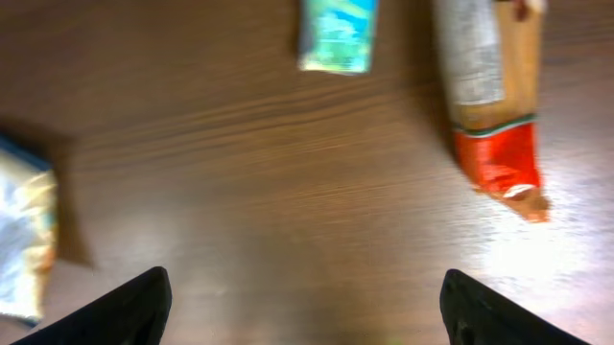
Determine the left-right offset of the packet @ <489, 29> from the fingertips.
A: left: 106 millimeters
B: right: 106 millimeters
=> B
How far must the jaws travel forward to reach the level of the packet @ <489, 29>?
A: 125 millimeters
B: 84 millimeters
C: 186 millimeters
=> A
